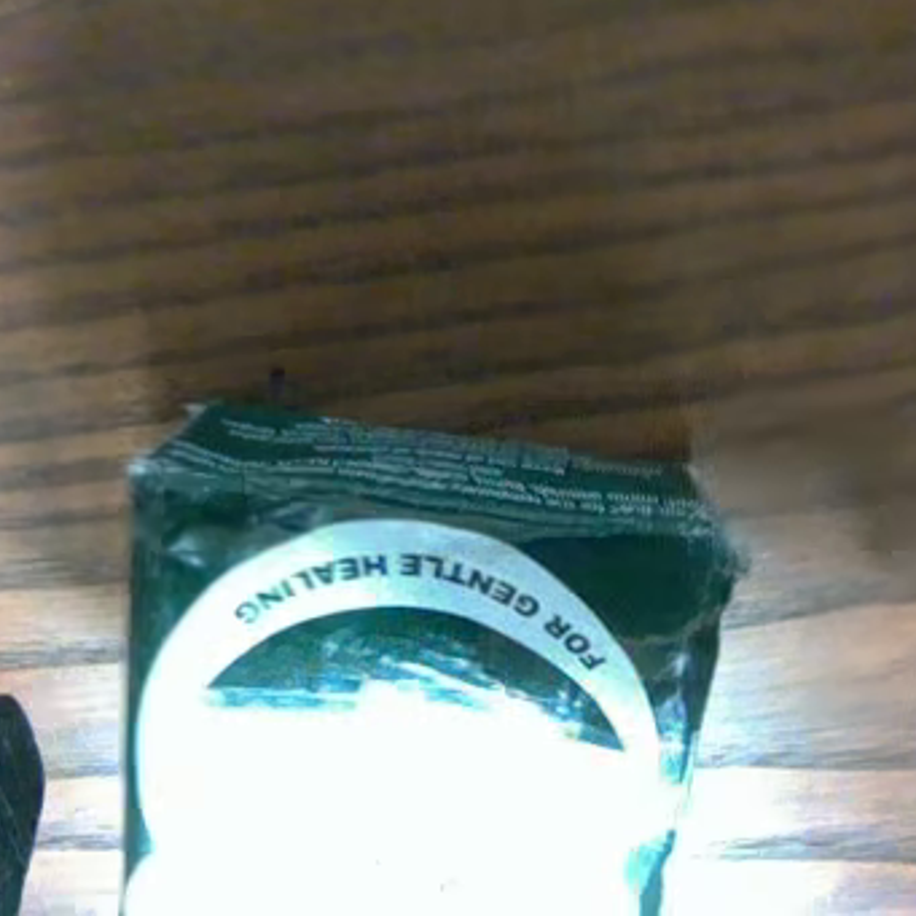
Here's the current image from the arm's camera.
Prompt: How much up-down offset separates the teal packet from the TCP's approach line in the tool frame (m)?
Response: up 0.020 meters

